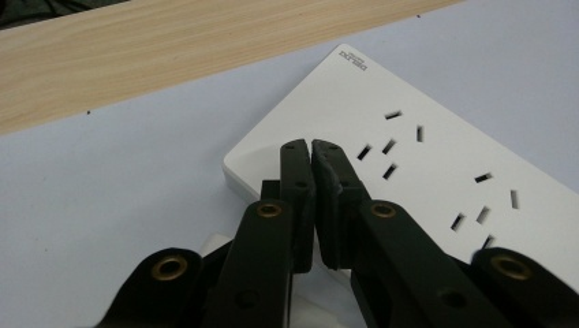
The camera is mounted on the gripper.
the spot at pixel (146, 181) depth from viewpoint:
5.4 inches
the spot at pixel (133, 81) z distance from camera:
7.2 inches
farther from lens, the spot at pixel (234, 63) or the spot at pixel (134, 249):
the spot at pixel (234, 63)
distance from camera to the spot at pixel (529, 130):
6.1 inches
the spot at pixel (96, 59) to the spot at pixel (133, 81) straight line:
1.2 inches
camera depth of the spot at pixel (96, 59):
7.4 inches
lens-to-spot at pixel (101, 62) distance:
7.4 inches
